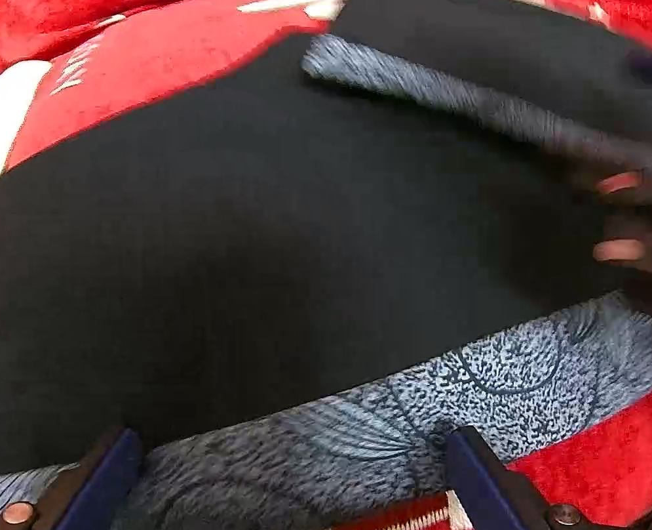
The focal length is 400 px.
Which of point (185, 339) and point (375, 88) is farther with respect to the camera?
point (375, 88)

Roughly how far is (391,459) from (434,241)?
0.243 ft

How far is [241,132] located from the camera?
161 mm

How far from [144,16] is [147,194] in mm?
314

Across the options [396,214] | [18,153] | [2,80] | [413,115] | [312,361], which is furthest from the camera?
[2,80]

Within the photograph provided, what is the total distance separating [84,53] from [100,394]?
34.7 cm

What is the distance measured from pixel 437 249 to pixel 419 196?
0.022m

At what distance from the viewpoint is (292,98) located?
6.68 inches

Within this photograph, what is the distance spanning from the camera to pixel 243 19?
27.7 cm

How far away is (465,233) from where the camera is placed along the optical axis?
140 millimetres

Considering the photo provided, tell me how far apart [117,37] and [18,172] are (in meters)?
0.225

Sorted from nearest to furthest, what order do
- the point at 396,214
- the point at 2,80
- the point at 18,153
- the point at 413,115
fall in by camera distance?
1. the point at 396,214
2. the point at 413,115
3. the point at 18,153
4. the point at 2,80

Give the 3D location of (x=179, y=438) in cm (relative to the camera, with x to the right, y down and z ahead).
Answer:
(-4.5, 5.3, 11.1)

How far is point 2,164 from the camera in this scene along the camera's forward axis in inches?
8.05

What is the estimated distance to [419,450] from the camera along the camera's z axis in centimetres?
11.3

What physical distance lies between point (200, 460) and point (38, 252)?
11.0 cm

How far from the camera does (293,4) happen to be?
290 millimetres

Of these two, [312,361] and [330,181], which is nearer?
[312,361]

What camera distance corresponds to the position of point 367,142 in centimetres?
15.8

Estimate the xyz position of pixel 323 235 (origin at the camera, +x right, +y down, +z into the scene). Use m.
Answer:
(-0.001, -0.010, 0.139)

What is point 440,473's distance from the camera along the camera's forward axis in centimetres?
11.2

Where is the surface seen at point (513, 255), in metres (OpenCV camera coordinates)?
(0.068, -0.005, 0.137)

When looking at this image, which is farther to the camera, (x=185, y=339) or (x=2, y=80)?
(x=2, y=80)
